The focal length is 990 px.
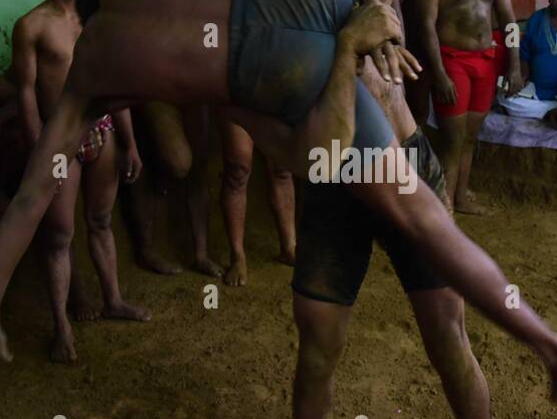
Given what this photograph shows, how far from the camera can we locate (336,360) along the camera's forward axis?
277cm

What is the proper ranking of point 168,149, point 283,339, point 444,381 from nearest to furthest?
point 444,381 → point 283,339 → point 168,149

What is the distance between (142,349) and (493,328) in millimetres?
1516

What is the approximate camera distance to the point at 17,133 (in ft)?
15.3

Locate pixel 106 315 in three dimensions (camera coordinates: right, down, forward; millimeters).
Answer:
(-798, 493, 4708)

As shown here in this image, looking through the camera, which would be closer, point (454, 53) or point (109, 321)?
point (109, 321)

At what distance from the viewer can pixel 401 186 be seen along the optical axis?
2.24 metres

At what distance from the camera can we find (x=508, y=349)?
4.03 meters

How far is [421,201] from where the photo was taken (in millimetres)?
2265

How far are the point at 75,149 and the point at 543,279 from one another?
9.76 feet

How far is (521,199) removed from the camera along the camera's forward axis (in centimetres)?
607

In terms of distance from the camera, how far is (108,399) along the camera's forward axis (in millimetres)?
3913

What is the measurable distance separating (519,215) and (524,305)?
12.1 ft

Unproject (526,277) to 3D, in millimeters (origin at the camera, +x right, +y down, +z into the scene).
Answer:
(1238, 342, 4871)

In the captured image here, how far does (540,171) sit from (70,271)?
2.93 m

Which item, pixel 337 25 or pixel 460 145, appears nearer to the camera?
pixel 337 25

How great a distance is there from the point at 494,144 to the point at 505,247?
3.82 feet

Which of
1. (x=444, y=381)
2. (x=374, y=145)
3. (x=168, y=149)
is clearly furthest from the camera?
(x=168, y=149)

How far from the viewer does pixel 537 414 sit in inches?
137

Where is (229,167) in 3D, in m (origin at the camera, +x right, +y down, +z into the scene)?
(-0.24, -0.21, 5.00)

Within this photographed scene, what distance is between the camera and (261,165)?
5882mm

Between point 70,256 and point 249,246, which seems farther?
point 249,246

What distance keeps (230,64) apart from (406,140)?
545mm
